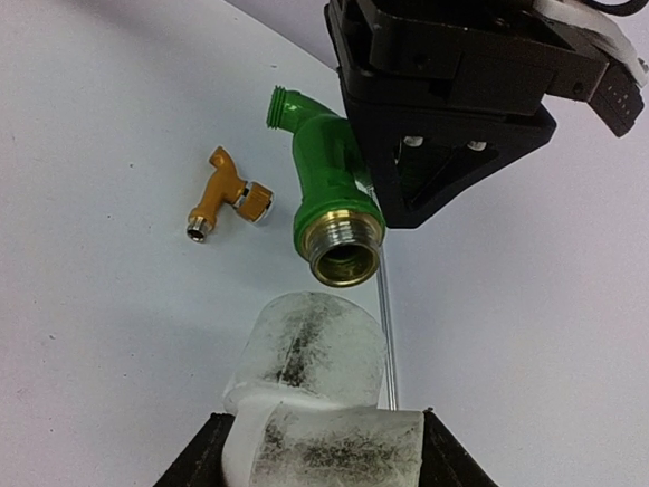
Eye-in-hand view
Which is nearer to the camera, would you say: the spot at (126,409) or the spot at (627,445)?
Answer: the spot at (126,409)
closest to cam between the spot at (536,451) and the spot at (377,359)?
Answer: the spot at (377,359)
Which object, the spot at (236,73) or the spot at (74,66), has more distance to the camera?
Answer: the spot at (236,73)
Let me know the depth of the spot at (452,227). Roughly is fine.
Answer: around 55cm
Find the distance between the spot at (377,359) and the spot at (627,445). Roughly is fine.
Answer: around 45cm
